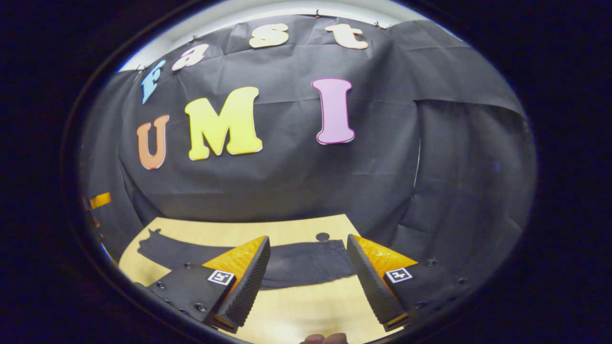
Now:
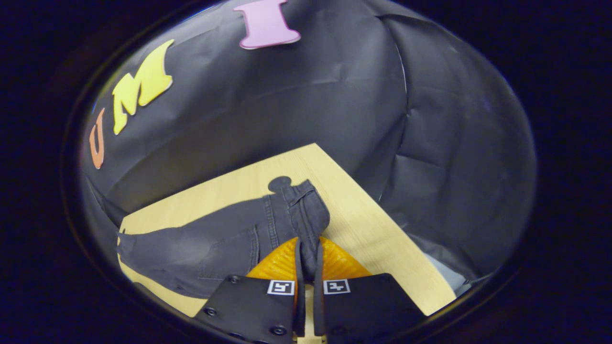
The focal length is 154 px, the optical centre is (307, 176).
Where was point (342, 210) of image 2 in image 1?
hidden
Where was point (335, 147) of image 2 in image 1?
[356, 217]
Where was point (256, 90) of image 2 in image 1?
[319, 176]
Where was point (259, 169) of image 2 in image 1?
[307, 224]
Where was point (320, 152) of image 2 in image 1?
[346, 220]
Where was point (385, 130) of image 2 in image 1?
[392, 208]
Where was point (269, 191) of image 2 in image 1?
[316, 240]
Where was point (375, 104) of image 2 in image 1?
[389, 191]
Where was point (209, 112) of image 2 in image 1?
[286, 182]
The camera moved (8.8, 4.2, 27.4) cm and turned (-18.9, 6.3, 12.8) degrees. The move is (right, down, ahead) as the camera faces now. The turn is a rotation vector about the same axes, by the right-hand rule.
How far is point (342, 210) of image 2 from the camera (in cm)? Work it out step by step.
In image 1: hidden, so can't triangulate
Estimated depth: about 23.7 cm
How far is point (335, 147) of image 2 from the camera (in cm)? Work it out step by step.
In image 1: (356, 217)
Lens distortion: too large to triangulate
Estimated depth: about 48.6 cm
